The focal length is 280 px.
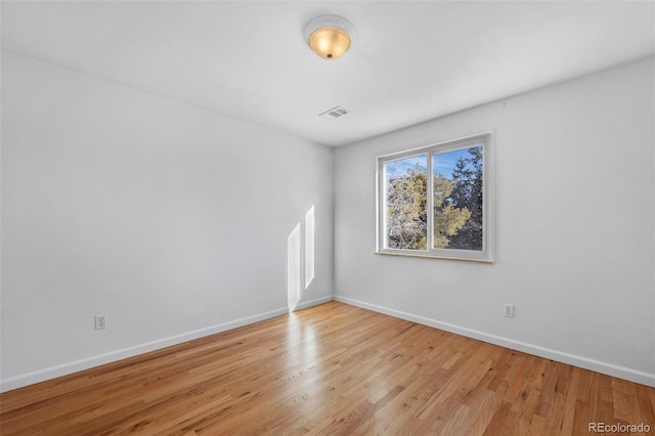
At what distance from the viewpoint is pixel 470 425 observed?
1.69 metres

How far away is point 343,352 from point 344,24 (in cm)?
263

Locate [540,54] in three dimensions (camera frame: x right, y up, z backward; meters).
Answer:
(1.59, 1.21, -2.11)

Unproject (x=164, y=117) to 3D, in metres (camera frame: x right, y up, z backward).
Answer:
(-1.62, 1.00, -2.82)

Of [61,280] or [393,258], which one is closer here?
[61,280]

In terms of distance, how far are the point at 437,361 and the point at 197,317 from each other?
2.42 meters

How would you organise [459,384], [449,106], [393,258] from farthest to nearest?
[393,258] > [449,106] > [459,384]

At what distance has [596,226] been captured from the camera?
232cm

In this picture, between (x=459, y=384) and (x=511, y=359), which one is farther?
(x=511, y=359)

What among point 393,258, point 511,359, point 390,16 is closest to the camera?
point 390,16

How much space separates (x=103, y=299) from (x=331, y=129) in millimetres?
3000

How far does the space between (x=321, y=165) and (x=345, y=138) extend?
56 cm

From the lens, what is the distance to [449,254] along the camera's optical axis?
329cm

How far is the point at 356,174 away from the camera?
425cm

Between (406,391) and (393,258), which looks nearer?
(406,391)

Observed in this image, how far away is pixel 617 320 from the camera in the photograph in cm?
223

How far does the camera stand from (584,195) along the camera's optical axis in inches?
93.4

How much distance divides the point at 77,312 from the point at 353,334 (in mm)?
2513

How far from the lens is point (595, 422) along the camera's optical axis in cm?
171

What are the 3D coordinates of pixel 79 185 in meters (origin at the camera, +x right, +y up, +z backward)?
(-2.06, 0.27, -2.35)

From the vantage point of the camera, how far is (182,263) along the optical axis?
2.93 metres

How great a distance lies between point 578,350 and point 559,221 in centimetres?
109

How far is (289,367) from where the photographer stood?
2375mm
